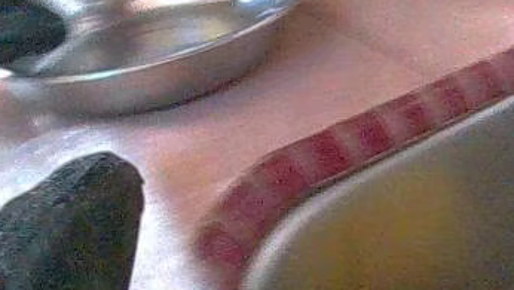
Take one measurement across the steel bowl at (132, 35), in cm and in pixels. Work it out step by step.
Real size ~ 12.5 cm
Edge pixels: (16, 60), (298, 0)
Size in the image = sqrt((298 - 16)**2 + (60 - 0)**2) = 288 px
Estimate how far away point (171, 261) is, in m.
0.139
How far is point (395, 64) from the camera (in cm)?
26.5
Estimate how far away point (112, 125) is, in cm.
25.6
